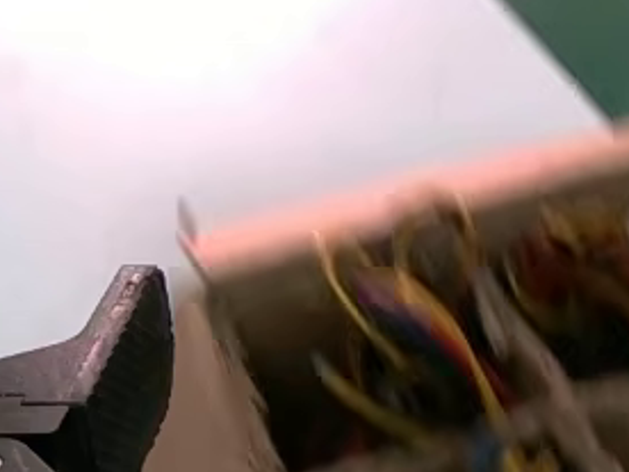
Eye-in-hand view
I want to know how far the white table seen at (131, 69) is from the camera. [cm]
The camera is 81.5 cm from the white table seen at (131, 69).

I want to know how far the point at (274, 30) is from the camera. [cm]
The camera is 83.7 cm from the point at (274, 30).

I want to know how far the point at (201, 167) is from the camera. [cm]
The camera is 73.2 cm from the point at (201, 167).

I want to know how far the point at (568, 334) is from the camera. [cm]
The camera is 35.9 cm from the point at (568, 334).

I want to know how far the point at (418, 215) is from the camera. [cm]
The camera is 35.0 cm from the point at (418, 215).

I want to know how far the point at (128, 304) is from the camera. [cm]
The camera is 13.7 cm from the point at (128, 304).

